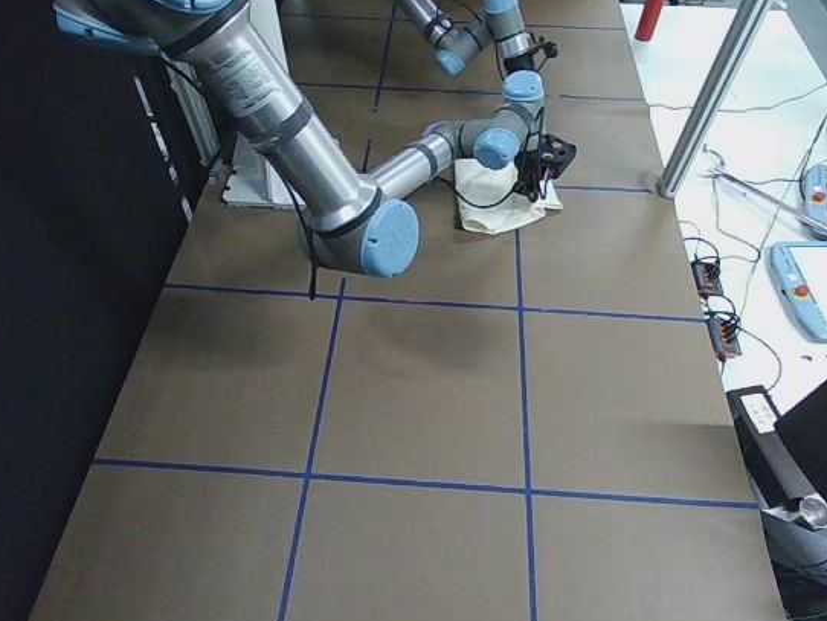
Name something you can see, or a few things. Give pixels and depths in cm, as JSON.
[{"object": "black power adapter box", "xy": [777, 476], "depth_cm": 106.7}, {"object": "red water bottle", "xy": [655, 2], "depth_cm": 195.3}, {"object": "metal reach stick", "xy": [795, 209], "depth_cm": 153.0}]
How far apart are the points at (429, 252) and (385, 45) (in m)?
0.909
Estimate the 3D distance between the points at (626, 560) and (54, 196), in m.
1.125
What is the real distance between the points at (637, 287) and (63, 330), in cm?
115.5
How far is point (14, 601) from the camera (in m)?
0.921
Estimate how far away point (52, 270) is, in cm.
94.7
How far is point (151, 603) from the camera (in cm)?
89.9
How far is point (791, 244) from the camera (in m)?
1.444
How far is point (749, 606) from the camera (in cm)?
89.7
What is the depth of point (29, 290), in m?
0.896
